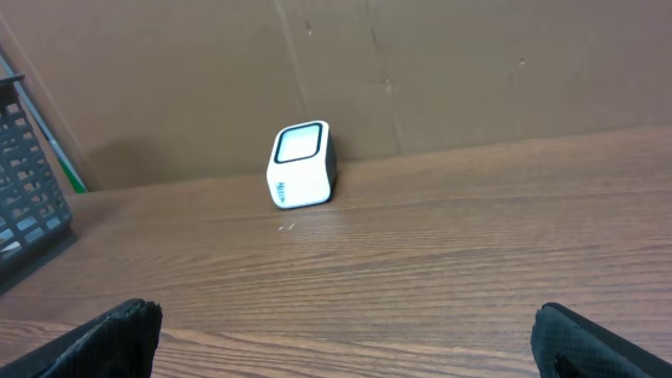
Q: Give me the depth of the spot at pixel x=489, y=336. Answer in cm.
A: 29.8 cm.
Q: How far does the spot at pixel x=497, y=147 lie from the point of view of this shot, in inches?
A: 22.5 in.
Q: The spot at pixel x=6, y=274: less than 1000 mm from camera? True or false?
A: True.
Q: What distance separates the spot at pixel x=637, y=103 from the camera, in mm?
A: 496 mm.
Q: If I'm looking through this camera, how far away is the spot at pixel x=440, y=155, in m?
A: 0.604 m.
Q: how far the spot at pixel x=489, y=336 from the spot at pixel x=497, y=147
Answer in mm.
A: 345 mm.
